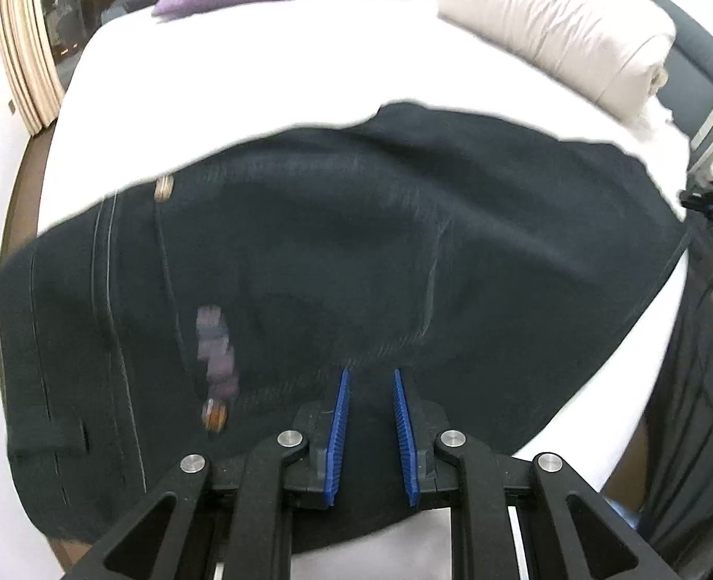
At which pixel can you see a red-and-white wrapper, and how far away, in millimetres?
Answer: Red-and-white wrapper not visible
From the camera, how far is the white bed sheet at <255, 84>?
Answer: 307mm
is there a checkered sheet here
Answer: No
